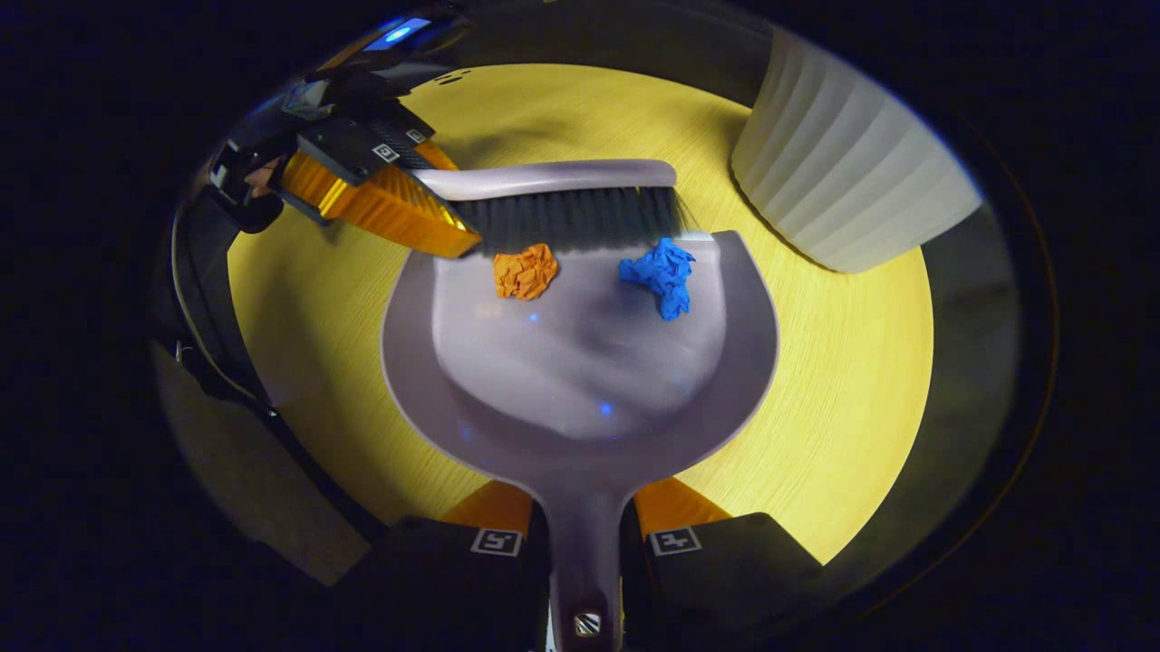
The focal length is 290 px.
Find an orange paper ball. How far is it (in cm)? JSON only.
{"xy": [526, 271], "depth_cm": 17.2}
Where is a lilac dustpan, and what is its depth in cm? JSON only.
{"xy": [580, 362], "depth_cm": 16.9}
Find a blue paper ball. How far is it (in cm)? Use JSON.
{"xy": [664, 272], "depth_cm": 16.7}
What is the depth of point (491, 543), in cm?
6.0
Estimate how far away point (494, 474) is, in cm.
10.7
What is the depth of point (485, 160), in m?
0.24
